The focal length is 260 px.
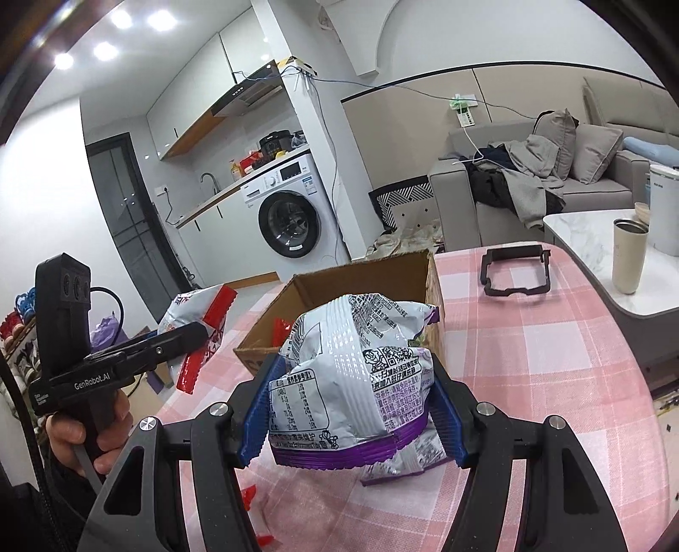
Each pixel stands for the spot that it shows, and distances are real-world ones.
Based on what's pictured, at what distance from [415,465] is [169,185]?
3475 millimetres

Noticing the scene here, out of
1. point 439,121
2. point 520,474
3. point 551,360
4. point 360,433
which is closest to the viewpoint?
point 360,433

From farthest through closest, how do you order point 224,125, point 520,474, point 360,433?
point 224,125 → point 520,474 → point 360,433

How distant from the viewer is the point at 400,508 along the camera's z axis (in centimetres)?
16.8

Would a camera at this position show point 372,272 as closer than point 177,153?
Yes

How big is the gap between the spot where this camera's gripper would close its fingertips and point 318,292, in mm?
281

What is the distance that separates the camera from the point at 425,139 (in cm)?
178.3

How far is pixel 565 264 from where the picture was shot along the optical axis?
36.1cm

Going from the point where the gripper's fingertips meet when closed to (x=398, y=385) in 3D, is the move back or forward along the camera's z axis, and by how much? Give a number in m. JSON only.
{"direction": "back", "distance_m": 0.040}

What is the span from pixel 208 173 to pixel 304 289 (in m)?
3.078

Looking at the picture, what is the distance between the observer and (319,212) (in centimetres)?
178.7

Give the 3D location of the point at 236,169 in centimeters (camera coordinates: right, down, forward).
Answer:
(-123.4, -132.3, 235.5)

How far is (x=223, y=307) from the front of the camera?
0.176 meters

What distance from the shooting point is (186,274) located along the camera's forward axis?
2660 millimetres

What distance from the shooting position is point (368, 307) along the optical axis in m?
0.121

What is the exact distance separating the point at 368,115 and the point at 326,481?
235.2cm

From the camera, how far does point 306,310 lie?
1.309ft

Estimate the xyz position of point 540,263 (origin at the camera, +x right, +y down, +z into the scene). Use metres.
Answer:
(0.355, -0.057, 0.393)

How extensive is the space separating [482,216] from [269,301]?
1.177 metres

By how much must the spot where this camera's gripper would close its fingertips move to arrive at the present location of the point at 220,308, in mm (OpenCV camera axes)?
(-97, -26, 45)

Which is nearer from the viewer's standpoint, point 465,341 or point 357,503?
point 357,503

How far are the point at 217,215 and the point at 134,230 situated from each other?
1110mm

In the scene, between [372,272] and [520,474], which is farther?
[372,272]

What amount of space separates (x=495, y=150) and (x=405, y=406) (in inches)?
68.04

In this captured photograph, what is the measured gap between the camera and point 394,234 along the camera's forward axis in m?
2.068

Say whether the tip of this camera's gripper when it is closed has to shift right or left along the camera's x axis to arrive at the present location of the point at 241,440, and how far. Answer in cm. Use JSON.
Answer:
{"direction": "left", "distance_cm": 3.6}

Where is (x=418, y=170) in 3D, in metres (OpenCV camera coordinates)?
(0.559, -1.026, 1.959)
